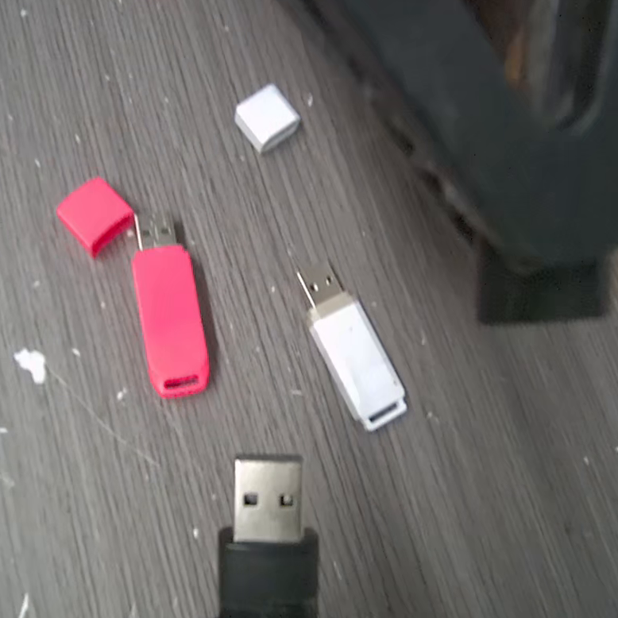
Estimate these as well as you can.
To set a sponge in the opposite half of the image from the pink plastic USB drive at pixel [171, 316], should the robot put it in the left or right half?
right

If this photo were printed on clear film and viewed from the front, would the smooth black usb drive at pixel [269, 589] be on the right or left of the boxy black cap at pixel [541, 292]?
left

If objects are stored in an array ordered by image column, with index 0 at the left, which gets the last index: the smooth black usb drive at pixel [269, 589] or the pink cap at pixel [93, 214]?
the smooth black usb drive

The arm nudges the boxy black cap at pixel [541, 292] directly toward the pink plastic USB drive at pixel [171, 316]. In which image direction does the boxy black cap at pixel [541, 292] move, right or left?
left

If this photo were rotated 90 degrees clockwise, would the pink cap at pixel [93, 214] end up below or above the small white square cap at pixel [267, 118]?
above

